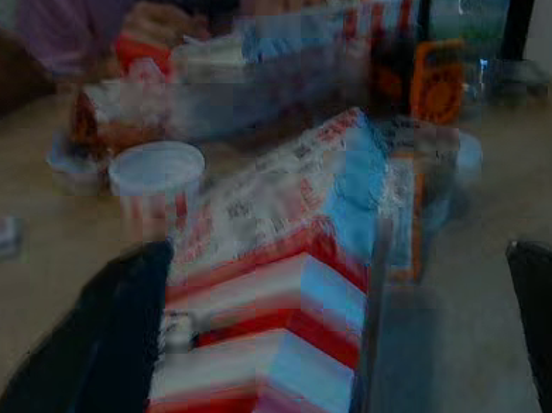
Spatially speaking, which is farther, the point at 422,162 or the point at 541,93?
the point at 541,93

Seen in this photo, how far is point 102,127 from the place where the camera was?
51.3cm

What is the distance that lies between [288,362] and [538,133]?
48.7cm

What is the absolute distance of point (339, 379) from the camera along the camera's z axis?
0.526ft

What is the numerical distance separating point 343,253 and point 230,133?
1.226 ft

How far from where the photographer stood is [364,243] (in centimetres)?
21.3

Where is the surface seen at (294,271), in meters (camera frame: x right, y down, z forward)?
(0.006, 0.021, 0.185)

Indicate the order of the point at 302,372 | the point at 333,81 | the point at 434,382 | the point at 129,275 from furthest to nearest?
the point at 333,81
the point at 434,382
the point at 302,372
the point at 129,275

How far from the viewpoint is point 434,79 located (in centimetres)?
53.3

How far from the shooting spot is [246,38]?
41.7 cm

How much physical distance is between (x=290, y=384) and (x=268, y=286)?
4.3cm

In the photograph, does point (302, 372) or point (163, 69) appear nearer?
point (302, 372)

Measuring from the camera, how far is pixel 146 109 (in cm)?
53.2

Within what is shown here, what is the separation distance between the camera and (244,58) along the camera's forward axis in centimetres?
42.1

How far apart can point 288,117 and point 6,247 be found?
11.71 inches

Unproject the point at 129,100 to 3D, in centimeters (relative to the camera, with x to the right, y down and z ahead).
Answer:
(-13.9, -10.1, 55.0)

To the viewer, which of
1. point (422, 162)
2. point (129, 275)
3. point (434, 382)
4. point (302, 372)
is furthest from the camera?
point (422, 162)

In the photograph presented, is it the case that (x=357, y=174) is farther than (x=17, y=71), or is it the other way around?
(x=17, y=71)

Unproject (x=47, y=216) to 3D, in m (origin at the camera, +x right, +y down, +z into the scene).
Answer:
(-0.178, 0.008, 0.456)

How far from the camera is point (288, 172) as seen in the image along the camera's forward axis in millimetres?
267

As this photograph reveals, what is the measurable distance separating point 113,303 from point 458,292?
0.318 m

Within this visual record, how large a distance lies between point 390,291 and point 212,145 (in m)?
0.248

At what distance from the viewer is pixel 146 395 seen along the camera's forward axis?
91 millimetres
